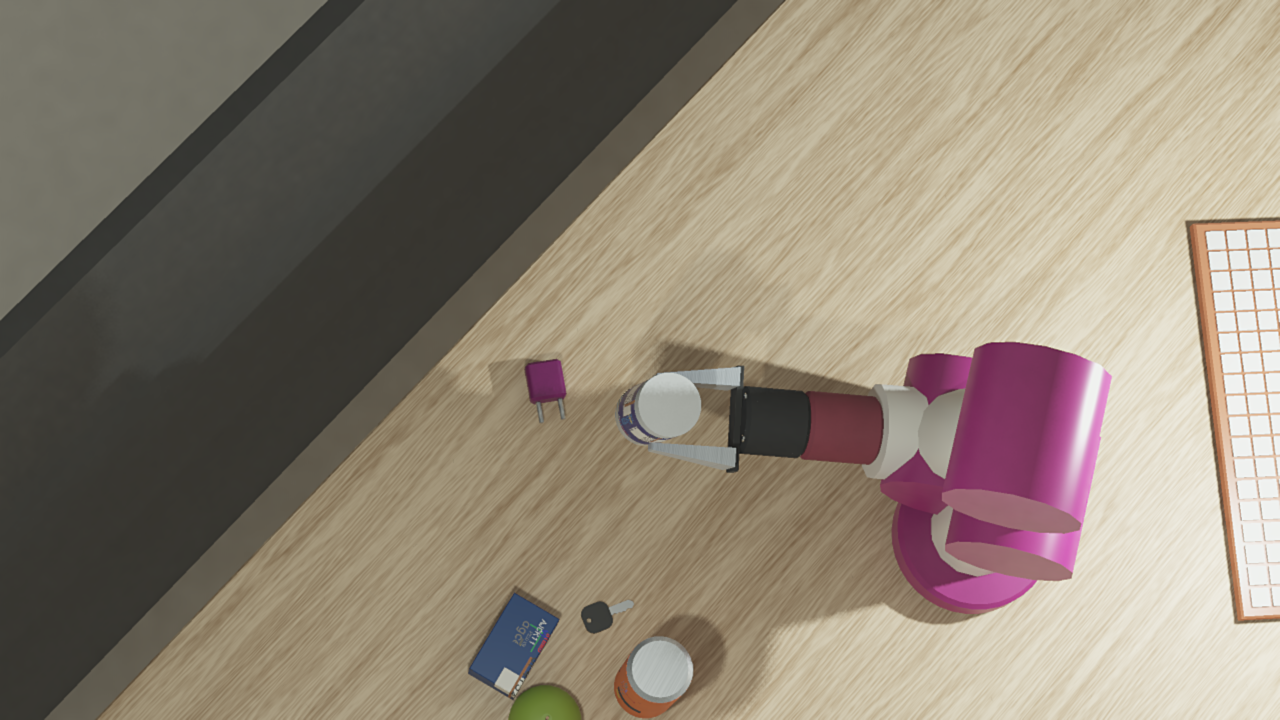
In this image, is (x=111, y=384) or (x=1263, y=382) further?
(x=1263, y=382)

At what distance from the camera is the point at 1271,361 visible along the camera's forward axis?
2179 mm

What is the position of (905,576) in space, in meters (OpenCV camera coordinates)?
(0.229, 0.187, 2.112)

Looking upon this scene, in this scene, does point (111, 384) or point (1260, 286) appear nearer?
point (111, 384)

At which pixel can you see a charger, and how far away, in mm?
(546,385), 2111 mm

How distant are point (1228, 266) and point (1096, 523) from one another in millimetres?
266

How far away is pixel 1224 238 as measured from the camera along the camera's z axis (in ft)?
7.238

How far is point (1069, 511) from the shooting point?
172.8 centimetres

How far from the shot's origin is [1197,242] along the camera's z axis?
2203 mm

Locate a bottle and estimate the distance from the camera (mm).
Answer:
(658, 409), 1921 mm

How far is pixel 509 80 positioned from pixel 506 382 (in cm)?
40.4

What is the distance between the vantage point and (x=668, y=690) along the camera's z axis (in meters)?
1.943

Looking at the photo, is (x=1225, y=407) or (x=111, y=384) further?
(x=1225, y=407)

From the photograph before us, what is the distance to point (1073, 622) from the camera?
212.3 cm

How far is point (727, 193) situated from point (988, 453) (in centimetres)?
53.1

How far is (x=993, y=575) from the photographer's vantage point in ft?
6.859

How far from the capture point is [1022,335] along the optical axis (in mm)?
2182

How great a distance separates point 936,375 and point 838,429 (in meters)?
0.095

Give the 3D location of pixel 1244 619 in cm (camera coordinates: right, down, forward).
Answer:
(52.5, 22.5, 213.0)
